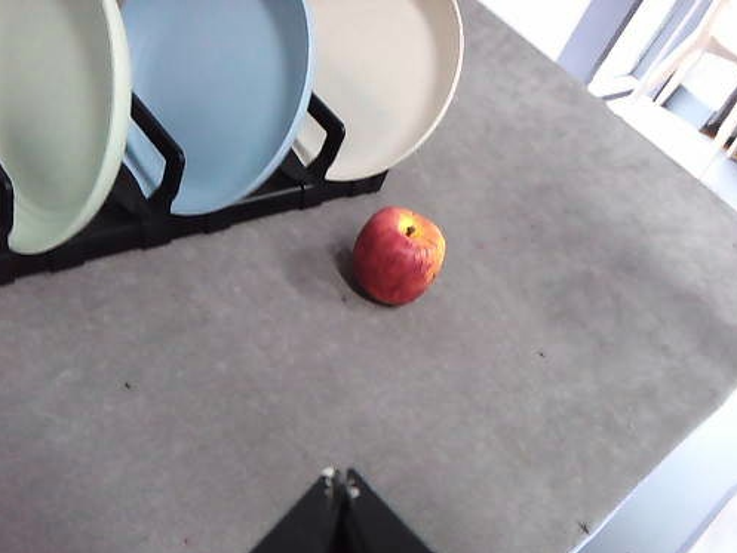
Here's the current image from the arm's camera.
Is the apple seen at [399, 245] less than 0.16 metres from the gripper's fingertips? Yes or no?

no

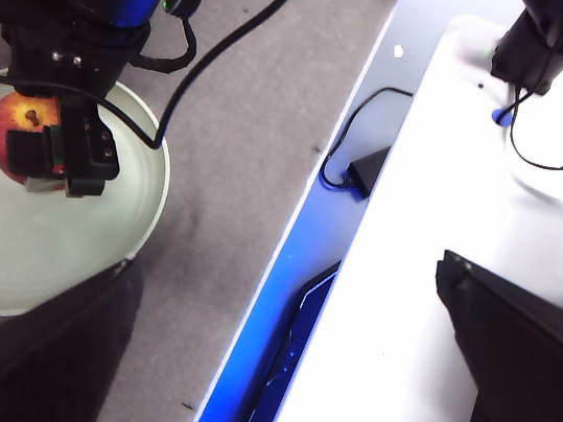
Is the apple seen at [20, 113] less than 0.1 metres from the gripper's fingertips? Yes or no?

no

